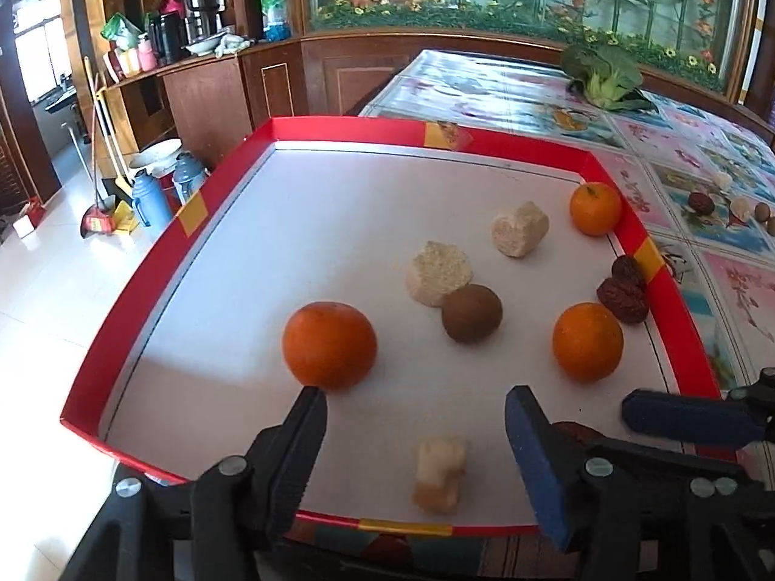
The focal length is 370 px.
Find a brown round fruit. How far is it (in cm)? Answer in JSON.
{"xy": [472, 312], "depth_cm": 14.5}
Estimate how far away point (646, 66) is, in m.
1.012
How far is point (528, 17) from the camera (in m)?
1.026
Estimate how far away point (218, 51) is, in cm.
100.1
